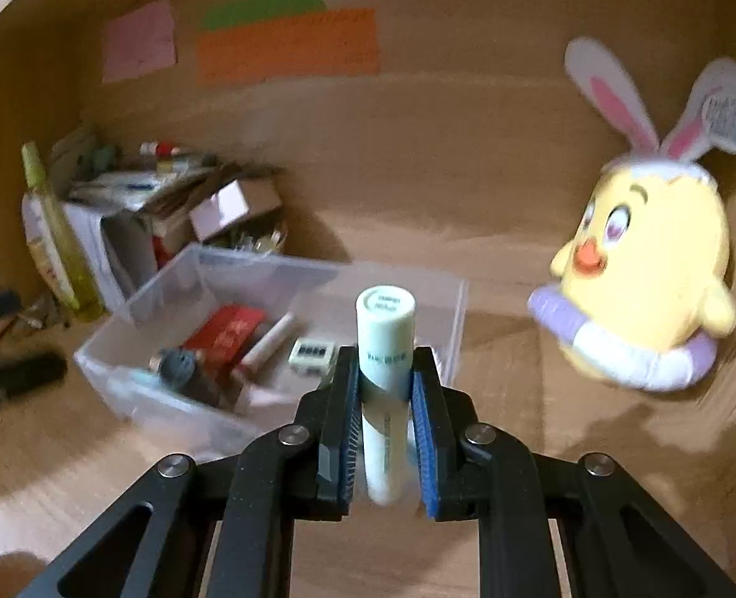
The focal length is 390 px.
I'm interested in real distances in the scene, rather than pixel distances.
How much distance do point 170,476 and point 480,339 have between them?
0.990 feet

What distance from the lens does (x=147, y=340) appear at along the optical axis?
0.954 feet

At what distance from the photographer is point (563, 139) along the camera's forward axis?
0.292 meters

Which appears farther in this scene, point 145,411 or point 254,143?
point 254,143

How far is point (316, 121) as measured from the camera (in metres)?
0.351

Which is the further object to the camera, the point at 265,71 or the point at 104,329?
the point at 265,71

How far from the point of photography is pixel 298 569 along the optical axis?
18.6cm

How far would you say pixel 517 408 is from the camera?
271 mm

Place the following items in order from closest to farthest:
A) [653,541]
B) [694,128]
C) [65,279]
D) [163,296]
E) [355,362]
[653,541] < [355,362] < [694,128] < [163,296] < [65,279]

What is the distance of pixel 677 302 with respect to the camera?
188mm

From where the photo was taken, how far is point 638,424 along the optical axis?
23.6cm

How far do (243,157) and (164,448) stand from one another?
1.010ft

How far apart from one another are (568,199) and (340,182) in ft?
0.747

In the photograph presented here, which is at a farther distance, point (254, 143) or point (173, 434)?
point (254, 143)

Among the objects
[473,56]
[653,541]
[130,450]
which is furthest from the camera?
[473,56]

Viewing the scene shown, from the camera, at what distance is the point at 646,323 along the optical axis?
0.202 metres

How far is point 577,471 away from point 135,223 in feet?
1.317

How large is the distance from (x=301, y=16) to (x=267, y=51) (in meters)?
0.051

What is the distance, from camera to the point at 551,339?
324 mm

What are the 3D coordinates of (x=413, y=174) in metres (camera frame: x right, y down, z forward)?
(0.044, -0.119, 0.357)

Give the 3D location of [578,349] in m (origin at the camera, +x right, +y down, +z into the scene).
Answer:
(0.135, 0.035, 0.223)

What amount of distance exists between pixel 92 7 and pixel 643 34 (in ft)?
1.931

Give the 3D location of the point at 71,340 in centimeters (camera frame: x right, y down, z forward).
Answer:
(-34.1, 5.6, 35.0)
